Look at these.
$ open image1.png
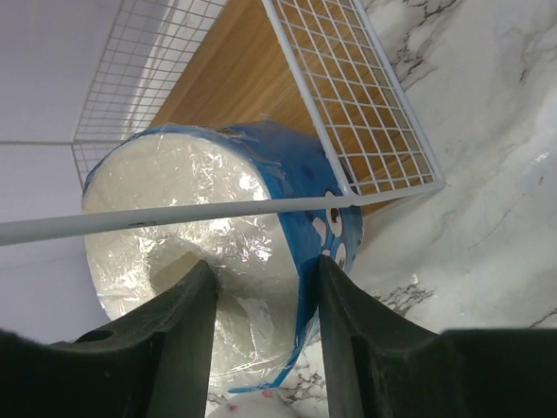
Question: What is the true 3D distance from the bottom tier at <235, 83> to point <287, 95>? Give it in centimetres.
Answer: Approx. 5.7 cm

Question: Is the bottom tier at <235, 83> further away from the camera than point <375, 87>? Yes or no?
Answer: Yes

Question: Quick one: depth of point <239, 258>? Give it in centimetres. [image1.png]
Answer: Approx. 13.1 cm

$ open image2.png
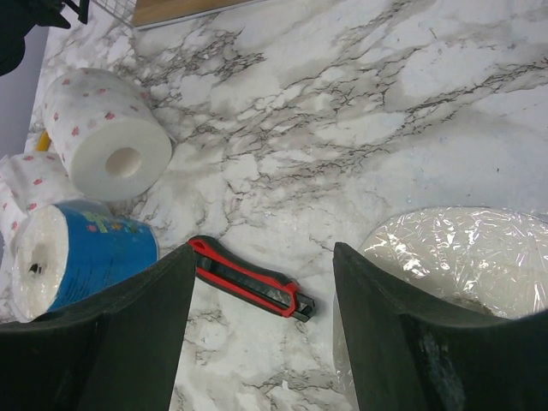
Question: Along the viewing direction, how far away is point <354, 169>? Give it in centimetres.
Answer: Approx. 27.7 cm

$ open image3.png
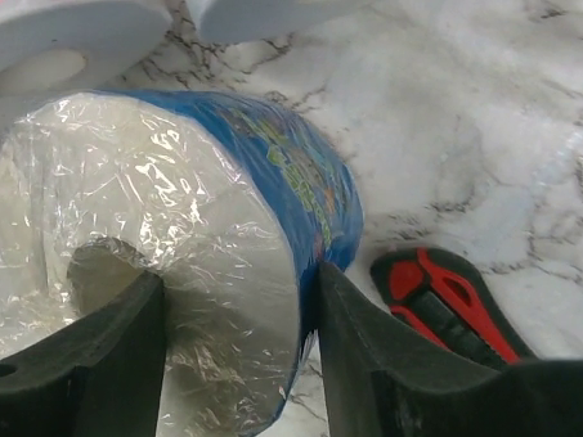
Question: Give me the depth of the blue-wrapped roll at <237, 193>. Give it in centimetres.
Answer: Approx. 12.1 cm

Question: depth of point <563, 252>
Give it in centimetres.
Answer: Approx. 21.6 cm

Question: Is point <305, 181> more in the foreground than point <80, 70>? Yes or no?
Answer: Yes

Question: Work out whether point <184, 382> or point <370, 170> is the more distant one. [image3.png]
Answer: Point <370, 170>

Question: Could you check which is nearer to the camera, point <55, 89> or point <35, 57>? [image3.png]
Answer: Point <35, 57>

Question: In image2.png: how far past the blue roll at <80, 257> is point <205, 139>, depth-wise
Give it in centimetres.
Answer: Approx. 6.6 cm

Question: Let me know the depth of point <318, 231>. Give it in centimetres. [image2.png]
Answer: Approx. 28.5 cm

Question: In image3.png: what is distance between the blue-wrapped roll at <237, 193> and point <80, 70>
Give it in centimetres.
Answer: Approx. 13.3 cm

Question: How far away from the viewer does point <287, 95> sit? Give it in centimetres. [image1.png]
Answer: Approx. 24.8 cm

